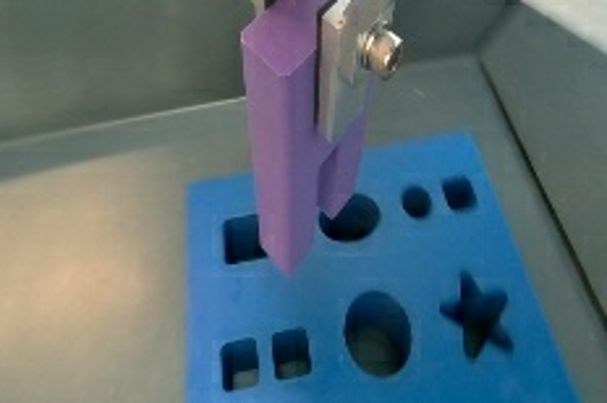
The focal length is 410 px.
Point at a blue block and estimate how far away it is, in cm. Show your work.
Position in the image: (412, 357)
Edge pixels: (187, 320), (542, 320)
Size in pixels = 542 - 187 = 355 px
Physical size ≈ 22.8 cm
Distance from the camera = focal length · physical size / size in pixels = 410 · 22.8 / 355 = 26.3 cm
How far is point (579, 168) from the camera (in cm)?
33.0
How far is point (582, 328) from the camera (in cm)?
30.2
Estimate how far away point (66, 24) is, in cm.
36.5
